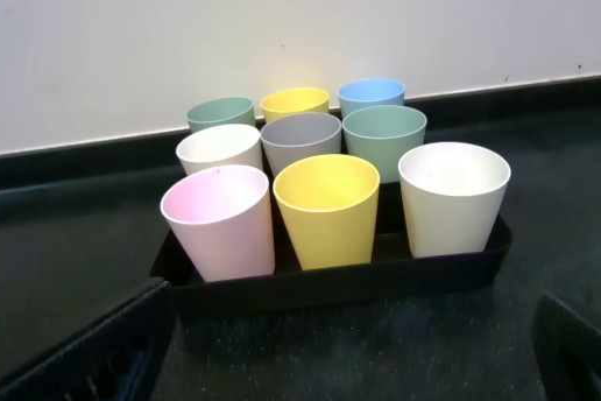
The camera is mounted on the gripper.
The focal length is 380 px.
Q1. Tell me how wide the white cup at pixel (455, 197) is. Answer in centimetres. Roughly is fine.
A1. About 6 cm, judging by the image.

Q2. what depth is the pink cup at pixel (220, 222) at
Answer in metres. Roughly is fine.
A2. Estimated at 0.24 m.

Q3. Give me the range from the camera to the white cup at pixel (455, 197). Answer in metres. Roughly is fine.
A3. Somewhere near 0.24 m.

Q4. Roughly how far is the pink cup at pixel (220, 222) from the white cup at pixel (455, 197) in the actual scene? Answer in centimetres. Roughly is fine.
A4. The distance is about 15 cm.

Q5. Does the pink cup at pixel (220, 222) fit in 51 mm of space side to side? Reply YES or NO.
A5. NO.

